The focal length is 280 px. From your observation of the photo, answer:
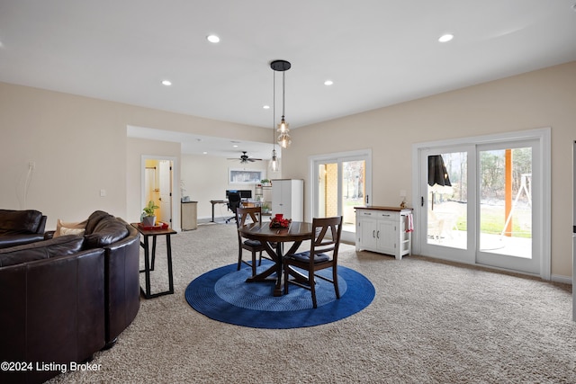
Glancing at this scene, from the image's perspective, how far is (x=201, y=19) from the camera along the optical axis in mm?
2584

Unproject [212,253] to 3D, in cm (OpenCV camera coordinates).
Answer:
(-137, 111, 510)

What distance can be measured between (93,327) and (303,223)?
2.48m

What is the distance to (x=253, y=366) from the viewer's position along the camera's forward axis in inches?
75.4

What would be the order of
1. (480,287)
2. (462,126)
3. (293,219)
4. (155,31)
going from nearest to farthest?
(155,31) → (480,287) → (462,126) → (293,219)

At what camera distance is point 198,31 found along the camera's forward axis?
2.77m

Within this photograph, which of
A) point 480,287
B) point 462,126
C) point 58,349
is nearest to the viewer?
point 58,349

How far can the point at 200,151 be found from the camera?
9.68 metres

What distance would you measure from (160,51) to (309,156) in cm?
422

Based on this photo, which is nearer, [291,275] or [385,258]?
[291,275]

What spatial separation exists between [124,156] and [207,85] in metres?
2.21

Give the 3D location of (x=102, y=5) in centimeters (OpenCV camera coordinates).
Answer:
(-159, -159, 239)

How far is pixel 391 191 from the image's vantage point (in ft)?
17.4

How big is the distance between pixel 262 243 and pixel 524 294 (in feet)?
9.96

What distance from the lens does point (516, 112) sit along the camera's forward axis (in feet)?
12.7

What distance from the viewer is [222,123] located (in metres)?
6.48

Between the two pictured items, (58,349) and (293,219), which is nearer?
(58,349)

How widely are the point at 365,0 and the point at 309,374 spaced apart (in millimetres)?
2880

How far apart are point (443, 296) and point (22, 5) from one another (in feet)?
16.1

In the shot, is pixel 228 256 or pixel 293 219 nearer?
pixel 228 256

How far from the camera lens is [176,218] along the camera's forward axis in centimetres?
760

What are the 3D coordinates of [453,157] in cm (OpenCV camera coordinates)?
(270, -56, 459)

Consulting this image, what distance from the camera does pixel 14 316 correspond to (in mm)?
1568
